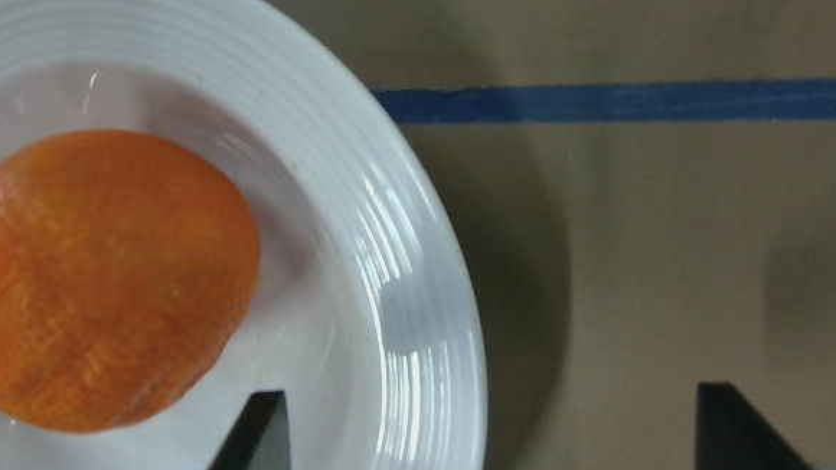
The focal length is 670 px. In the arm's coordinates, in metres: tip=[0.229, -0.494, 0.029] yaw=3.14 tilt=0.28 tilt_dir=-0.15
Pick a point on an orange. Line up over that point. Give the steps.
Orange: at (116, 242)
Going straight down, the gripper lands at: (489, 397)
Offset right in the picture ≈ -0.081 m
Offset up in the picture ≈ 0.041 m
Picture right, in the arm's axes = (cos(yaw), sin(yaw)) = (cos(3.14), sin(3.14)) = (-1.000, 0.002)
Picture up, in the arm's axes = (-sin(yaw), cos(yaw)) = (-0.002, -1.000)
Move = offset right × picture right + offset up × picture up = -0.081 × (-1.000, 0.002) + 0.041 × (-0.002, -1.000) = (0.081, -0.041) m
Target = tip + move = (0.229, -0.494) + (0.081, -0.041) = (0.310, -0.535) m
Distance to move = √(0.081² + (-0.041)²) = 0.091 m
Lined up already (within 0.02 m)? 0.091 ≥ 0.02, so no
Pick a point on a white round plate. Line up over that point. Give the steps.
White round plate: at (94, 36)
Going straight down, the gripper lands at: (489, 397)
Offset right in the picture ≈ -0.105 m
Offset up in the picture ≈ 0.092 m
Picture right, in the arm's axes = (cos(yaw), sin(yaw)) = (cos(3.14), sin(3.14)) = (-1.000, 0.002)
Picture up, in the arm's axes = (-sin(yaw), cos(yaw)) = (-0.002, -1.000)
Move = offset right × picture right + offset up × picture up = -0.105 × (-1.000, 0.002) + 0.092 × (-0.002, -1.000) = (0.105, -0.092) m
Target = tip + move = (0.229, -0.494) + (0.105, -0.092) = (0.334, -0.586) m
Distance to move = √(0.105² + (-0.092)²) = 0.140 m
Lined up already (within 0.02 m)? 0.140 ≥ 0.02, so no
